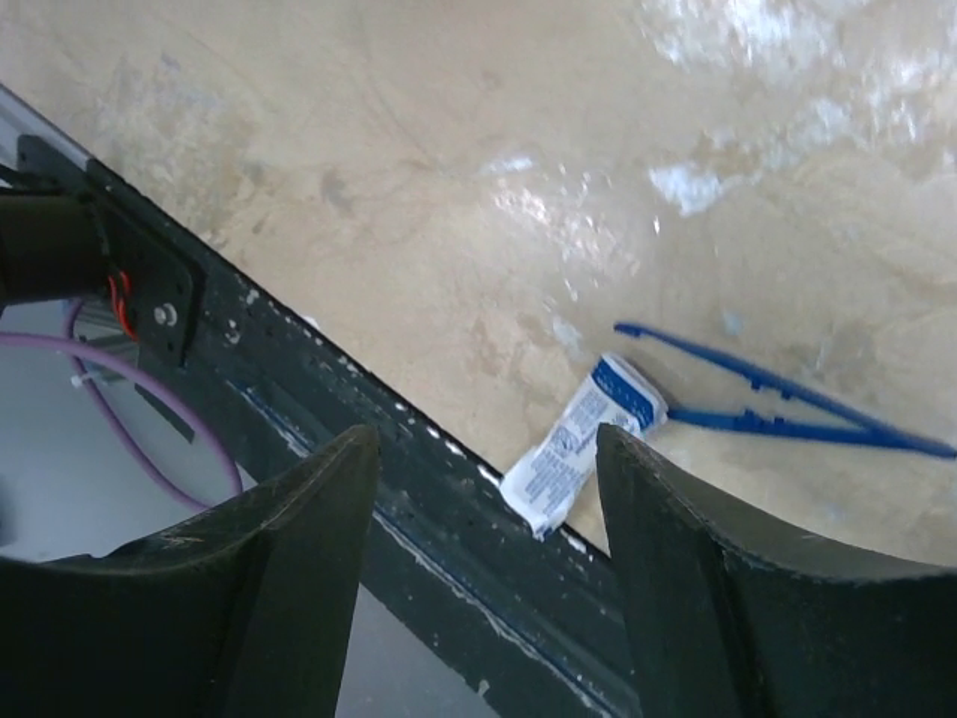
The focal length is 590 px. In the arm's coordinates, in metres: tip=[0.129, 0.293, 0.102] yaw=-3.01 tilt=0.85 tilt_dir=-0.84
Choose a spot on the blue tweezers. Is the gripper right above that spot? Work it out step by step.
Blue tweezers: pixel (872, 433)
Going straight down, the gripper lands at: (599, 381)
Offset right in the image ≈ 0.085 m
Offset up in the image ≈ -0.009 m
Image right, in the arm's axes = (cos(yaw), sin(yaw)) = (cos(-3.01), sin(-3.01)) = (-0.991, -0.131)
Image up, in the arm's axes = (-sin(yaw), cos(yaw)) = (0.131, -0.991)
Move = offset right × image right + offset up × image up = 0.085 × (-0.991, -0.131) + (-0.009) × (0.131, -0.991) = (-0.085, -0.002) m
Target = tip + move = (0.129, 0.293) + (-0.085, -0.002) = (0.044, 0.291) m
Length of the move = √((-0.085)² + (-0.002)²) = 0.085 m
Lined up (within 0.02 m)? 0.085 ≥ 0.02, so no
